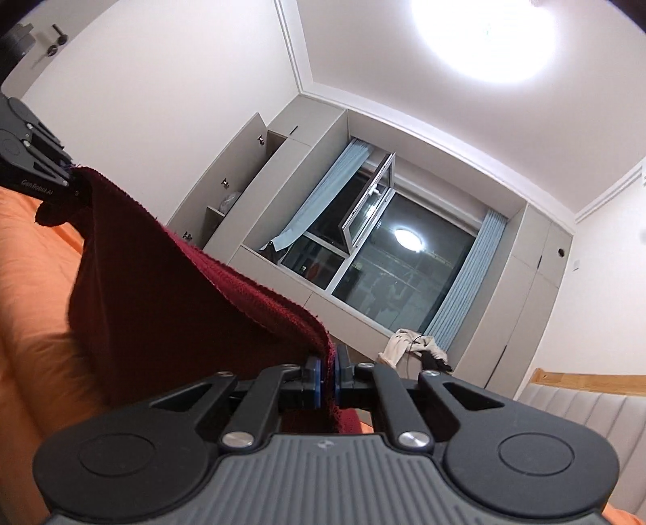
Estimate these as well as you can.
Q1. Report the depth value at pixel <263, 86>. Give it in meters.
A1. 2.194 meters.

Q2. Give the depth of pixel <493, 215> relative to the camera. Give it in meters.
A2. 2.604 meters.

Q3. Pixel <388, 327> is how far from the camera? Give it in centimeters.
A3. 285.2 centimeters.

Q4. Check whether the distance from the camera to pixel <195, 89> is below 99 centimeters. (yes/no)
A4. No.

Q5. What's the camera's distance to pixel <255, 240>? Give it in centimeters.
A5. 245.0 centimeters.

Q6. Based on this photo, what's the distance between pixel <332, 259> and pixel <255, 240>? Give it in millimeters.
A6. 838 millimeters.

